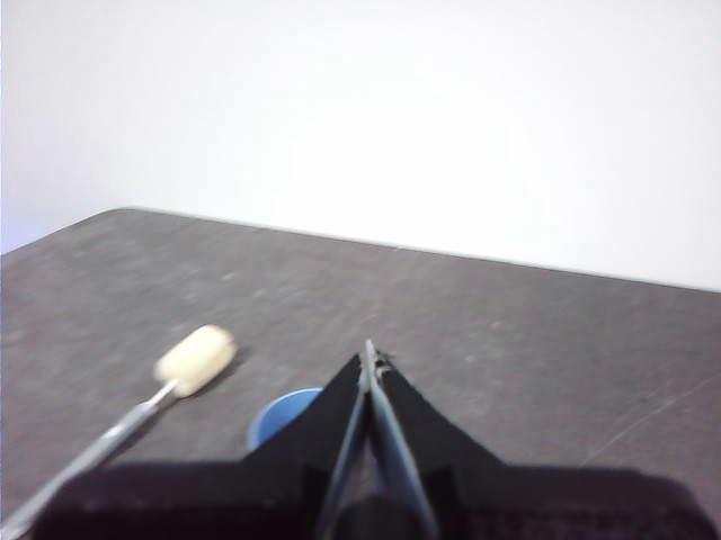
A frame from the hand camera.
The camera is separated from the point at (621, 314) by sixty-nine centimetres.
Looking through the camera, the point at (554, 236) is about seventy-eight centimetres away.
From the viewpoint of this photo, the point at (602, 432) is fifty centimetres away.
In camera coordinates, the point at (157, 96) has a depth of ninety-one centimetres.
